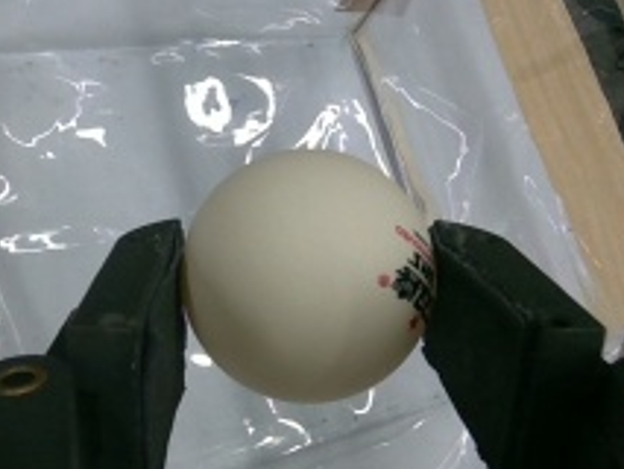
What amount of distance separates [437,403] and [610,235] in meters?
0.18

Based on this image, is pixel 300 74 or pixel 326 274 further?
pixel 300 74

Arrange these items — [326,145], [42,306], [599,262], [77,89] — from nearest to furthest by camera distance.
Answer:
[42,306] < [77,89] < [326,145] < [599,262]

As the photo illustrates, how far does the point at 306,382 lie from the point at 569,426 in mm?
32

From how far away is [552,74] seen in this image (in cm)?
42.0

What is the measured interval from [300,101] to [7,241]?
15.9cm

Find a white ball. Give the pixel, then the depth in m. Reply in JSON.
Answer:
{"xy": [306, 277], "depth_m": 0.081}

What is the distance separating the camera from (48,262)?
0.844 feet

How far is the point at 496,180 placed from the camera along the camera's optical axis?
36.4 centimetres

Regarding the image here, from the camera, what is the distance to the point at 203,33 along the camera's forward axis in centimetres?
31.9

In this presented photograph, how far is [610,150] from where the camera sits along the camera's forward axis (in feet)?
1.41

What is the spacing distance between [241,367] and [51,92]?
0.775 ft

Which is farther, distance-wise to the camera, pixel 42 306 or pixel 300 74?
pixel 300 74

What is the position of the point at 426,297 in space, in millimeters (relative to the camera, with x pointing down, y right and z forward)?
(9, 15, 90)

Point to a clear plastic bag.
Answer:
(74, 115)

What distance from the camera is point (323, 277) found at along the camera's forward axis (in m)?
0.08

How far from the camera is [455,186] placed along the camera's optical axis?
0.35 metres

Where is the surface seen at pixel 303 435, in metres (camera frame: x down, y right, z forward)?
(0.087, -0.004, 0.278)

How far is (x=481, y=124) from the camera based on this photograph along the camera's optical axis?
0.37 m
